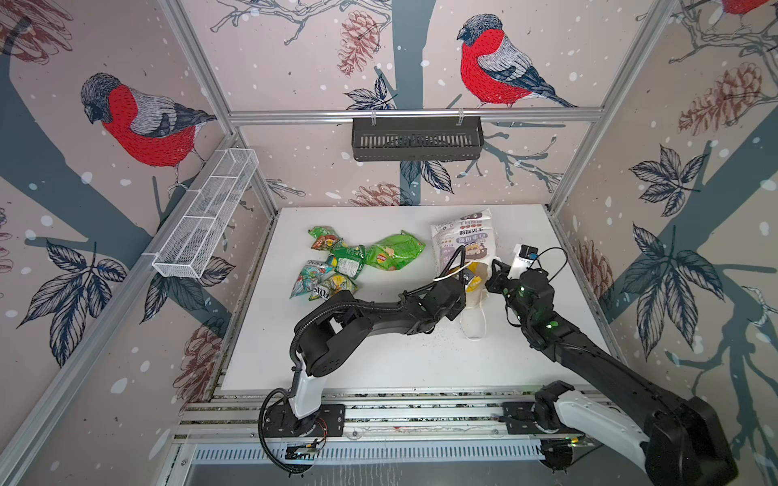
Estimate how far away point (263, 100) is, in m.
0.92
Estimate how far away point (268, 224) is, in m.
1.24
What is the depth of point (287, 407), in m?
0.64
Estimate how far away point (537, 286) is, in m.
0.60
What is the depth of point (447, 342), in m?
0.88
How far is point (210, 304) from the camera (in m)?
0.88
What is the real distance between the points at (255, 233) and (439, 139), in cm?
79.6
